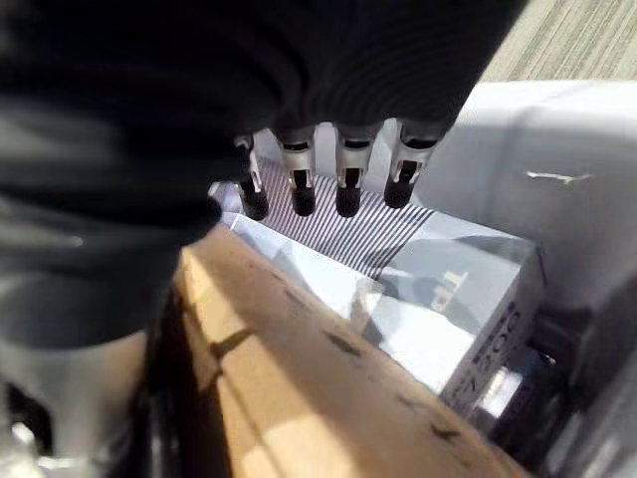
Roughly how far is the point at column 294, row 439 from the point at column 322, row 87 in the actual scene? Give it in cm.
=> 8.0 cm
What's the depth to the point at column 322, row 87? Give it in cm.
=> 7.0 cm
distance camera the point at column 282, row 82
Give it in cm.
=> 6.0 cm
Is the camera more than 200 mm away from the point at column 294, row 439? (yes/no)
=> No
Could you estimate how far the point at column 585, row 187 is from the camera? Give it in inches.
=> 5.4 in
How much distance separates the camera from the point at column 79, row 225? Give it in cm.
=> 5.3 cm
